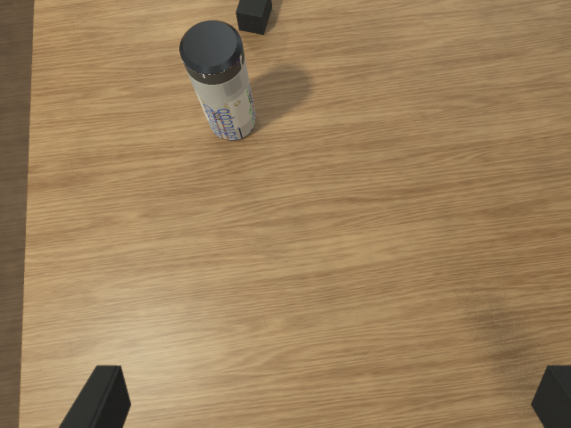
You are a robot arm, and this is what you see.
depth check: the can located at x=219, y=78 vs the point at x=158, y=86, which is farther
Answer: The point at x=158, y=86
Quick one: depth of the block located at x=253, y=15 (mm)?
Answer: About 479mm
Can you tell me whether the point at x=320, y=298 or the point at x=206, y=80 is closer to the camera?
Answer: The point at x=206, y=80
